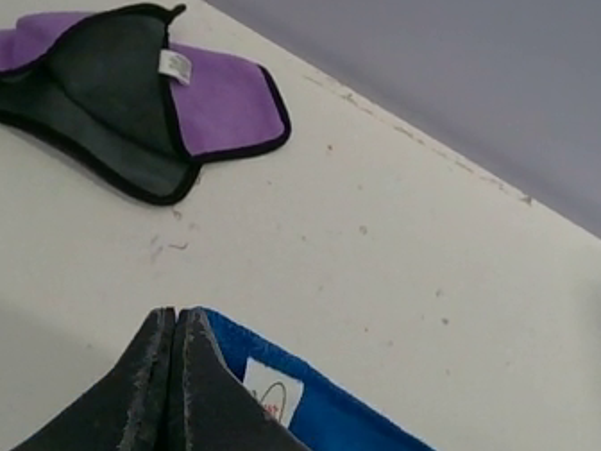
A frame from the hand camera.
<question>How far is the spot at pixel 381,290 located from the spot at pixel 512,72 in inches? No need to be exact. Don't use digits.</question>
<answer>Ten inches</answer>
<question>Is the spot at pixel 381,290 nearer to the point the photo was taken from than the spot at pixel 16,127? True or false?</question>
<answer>False</answer>
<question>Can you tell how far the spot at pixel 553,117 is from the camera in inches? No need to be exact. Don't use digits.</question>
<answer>Twenty-eight inches</answer>
